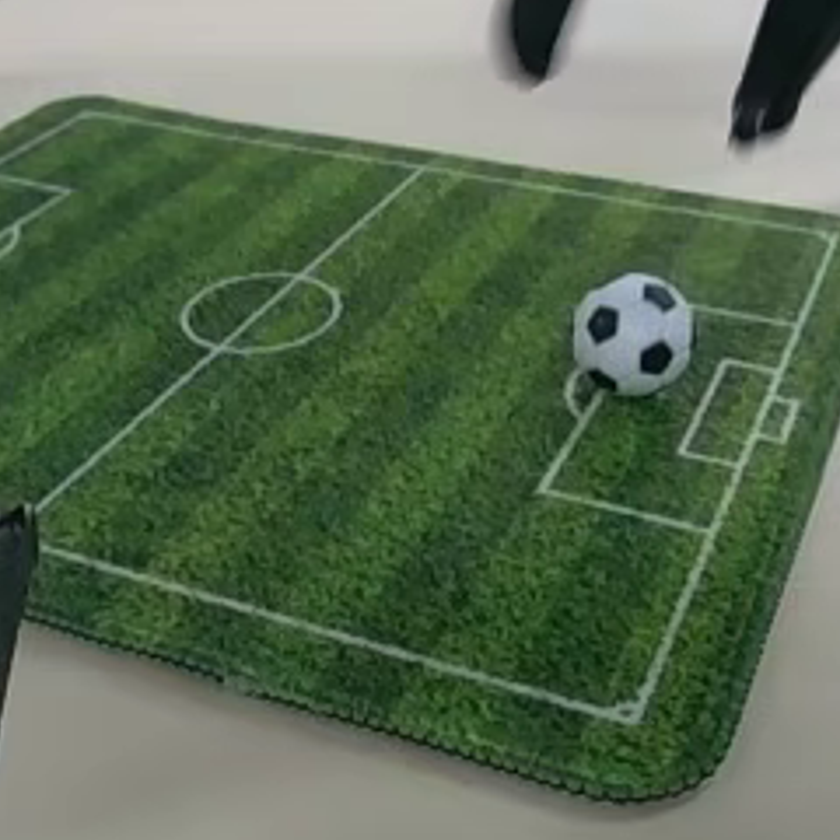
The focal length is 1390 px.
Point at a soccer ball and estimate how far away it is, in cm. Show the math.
Pixel: (631, 334)
Edge pixels: (633, 274), (633, 397)
Apparent size = 397 - 274 = 123 px
Real size ≈ 2.3 cm
Distance = focal length · real size / apparent size = 1390 · 2.3 / 123 = 26.0 cm
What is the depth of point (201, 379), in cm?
26.3
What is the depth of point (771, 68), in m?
0.229
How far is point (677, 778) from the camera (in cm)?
17.6
